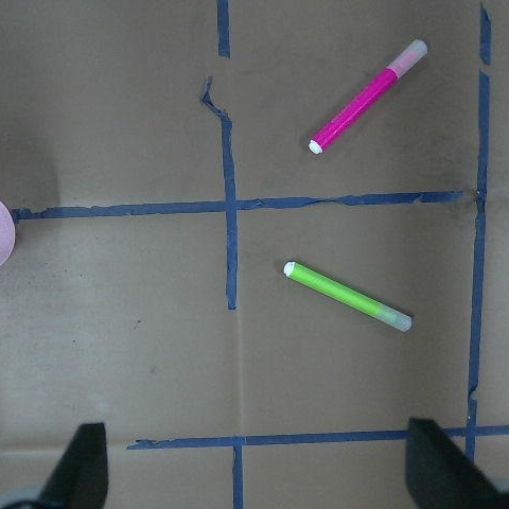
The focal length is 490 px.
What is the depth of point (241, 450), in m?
0.500
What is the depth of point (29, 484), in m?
0.503
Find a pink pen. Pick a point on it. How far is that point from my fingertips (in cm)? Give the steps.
Where the fingertips would meet: at (254, 435), depth ≈ 16.0 cm
Pink pen: at (332, 132), depth ≈ 44.4 cm
Ahead = object depth − fingertip depth = 44.4 − 16.0 = 28.4 cm
Right of the fingertips ≈ 9.0 cm
Down from the fingertips ≈ -16.8 cm
Straight-line distance = √(ahead² + right² + down²) = √(28.4² + 9.0² + (-16.8)²) = 34.2 cm
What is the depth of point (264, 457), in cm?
50.0
